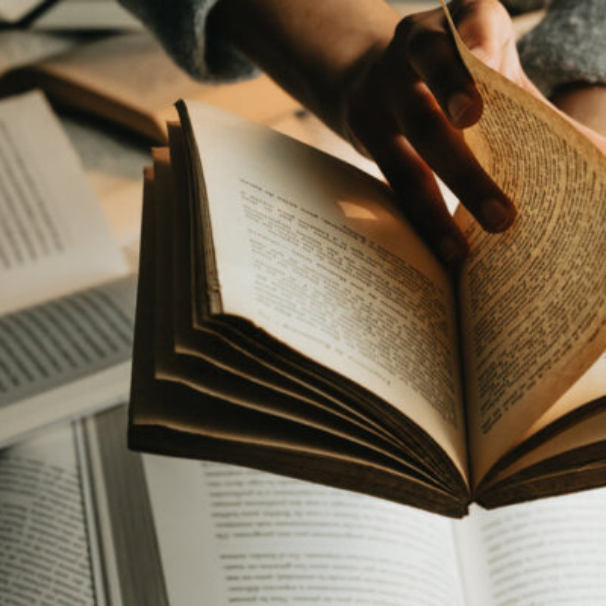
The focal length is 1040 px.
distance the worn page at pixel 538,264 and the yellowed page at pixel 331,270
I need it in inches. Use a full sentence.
The segment joining the worn page at pixel 538,264 and the yellowed page at pixel 331,270 has a length of 2.8 inches.
